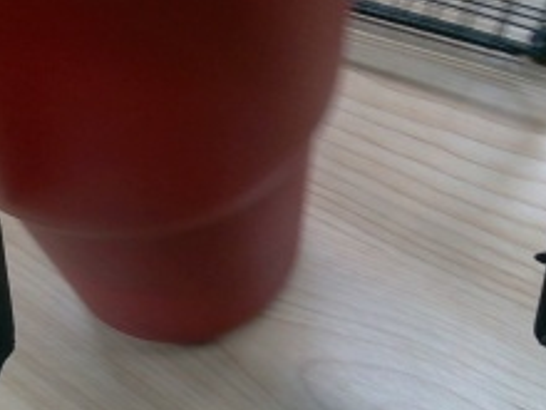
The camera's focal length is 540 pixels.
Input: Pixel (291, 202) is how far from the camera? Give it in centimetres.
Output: It's about 12.1 cm away.
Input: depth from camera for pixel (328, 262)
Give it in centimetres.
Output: Looks like 16.4 cm.
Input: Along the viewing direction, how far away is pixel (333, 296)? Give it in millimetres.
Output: Around 157 mm.
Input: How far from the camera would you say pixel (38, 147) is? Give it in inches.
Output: It's about 2.9 in away.
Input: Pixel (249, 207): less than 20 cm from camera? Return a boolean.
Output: True
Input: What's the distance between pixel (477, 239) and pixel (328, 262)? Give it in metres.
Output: I get 0.046 m.
